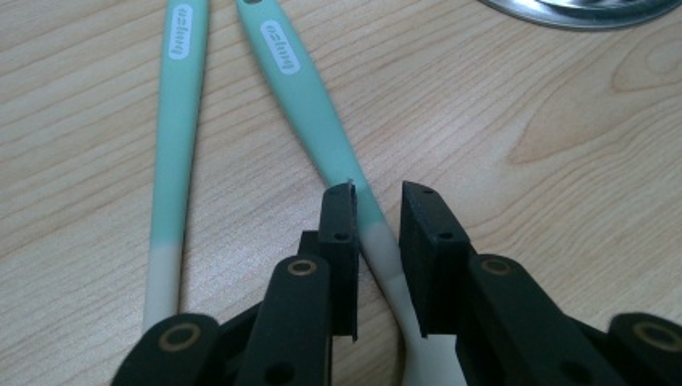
Query: What depth would a depth sensor at the camera report for the point at (79, 179), in cm? Digits only.
Result: 11.2
Query: Is the point at (631, 71) in front of the point at (185, 111), as seen from the camera?
Result: No
Query: How far is the point at (20, 21) from where the picture was taken, in cm? Digits only.
Result: 12.9
Query: Give me the depth of the point at (351, 37). (in cm) Digits only.
Result: 13.4
Query: Judge whether the point at (137, 288) lies more than 20 centimetres away from the camera.
Result: No
